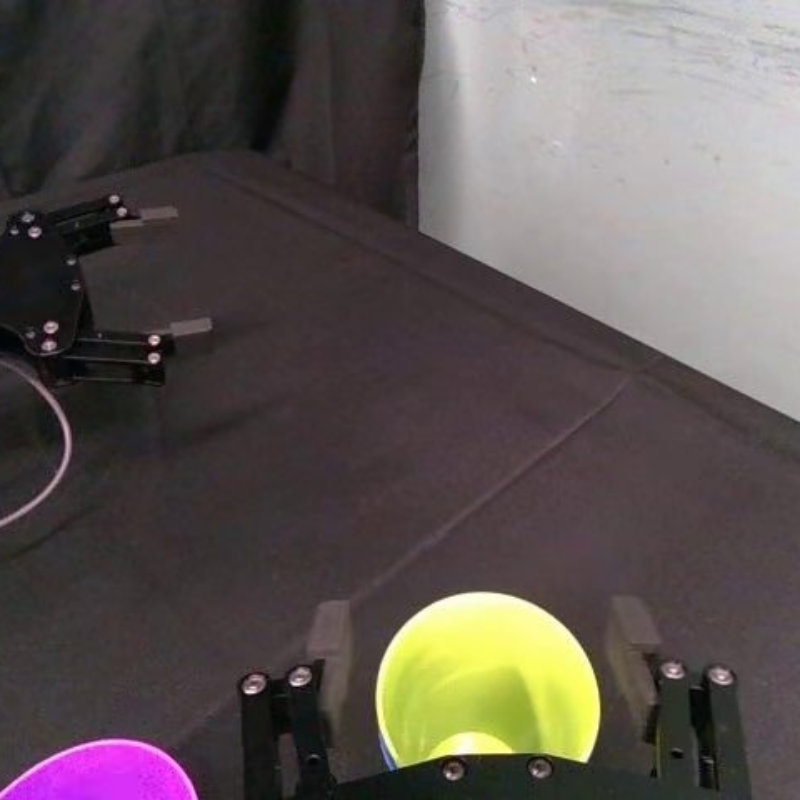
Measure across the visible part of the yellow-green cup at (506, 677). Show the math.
Real size ~ 6.4 cm
Edges: (377, 682), (594, 674)
Size in pixels = sqrt((594 - 377)**2 + (682 - 674)**2) = 217 px
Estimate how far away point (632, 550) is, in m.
0.341
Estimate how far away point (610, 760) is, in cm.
26.3
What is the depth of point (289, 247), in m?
0.586
